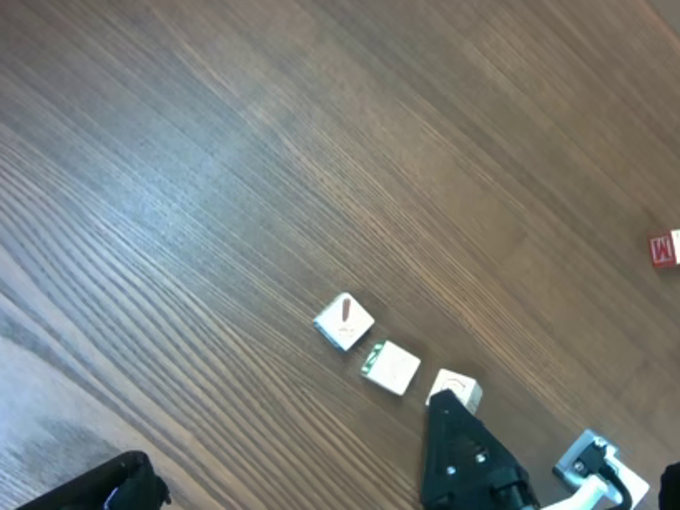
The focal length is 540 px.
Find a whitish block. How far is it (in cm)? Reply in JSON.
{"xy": [389, 369], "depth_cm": 39.0}
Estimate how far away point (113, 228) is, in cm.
36.8
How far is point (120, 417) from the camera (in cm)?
36.0
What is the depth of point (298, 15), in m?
0.421
